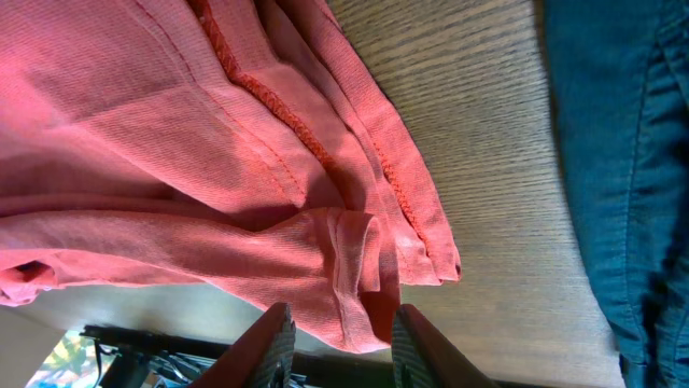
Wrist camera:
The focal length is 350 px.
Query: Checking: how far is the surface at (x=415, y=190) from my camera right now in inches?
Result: 4.9
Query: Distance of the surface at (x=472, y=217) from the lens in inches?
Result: 5.5
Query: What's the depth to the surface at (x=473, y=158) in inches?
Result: 4.6
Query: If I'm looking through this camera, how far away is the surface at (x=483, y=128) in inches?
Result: 4.2
